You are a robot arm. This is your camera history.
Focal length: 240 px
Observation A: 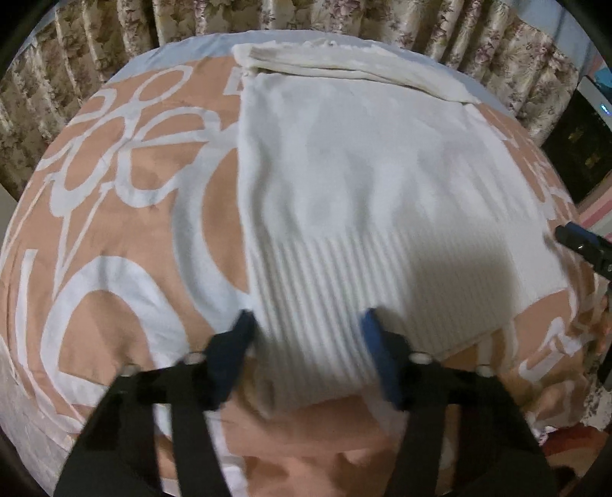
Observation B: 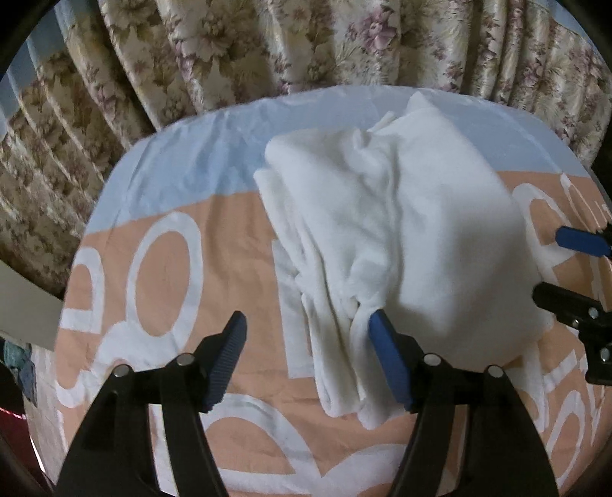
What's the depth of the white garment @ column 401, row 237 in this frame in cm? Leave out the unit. 13.6
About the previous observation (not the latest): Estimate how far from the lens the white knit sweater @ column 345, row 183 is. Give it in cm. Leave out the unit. 16.0
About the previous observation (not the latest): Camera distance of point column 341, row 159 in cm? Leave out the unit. 17.0
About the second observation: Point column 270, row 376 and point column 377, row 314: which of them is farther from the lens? point column 270, row 376
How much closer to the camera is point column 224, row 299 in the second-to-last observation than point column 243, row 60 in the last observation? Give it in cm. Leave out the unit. 32.3
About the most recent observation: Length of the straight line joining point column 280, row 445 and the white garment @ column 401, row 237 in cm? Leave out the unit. 15.7
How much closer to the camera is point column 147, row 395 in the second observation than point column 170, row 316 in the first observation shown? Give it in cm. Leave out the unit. 5.2
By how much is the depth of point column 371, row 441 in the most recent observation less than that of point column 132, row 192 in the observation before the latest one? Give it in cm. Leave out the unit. 3.4
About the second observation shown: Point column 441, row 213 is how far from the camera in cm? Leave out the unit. 13.6
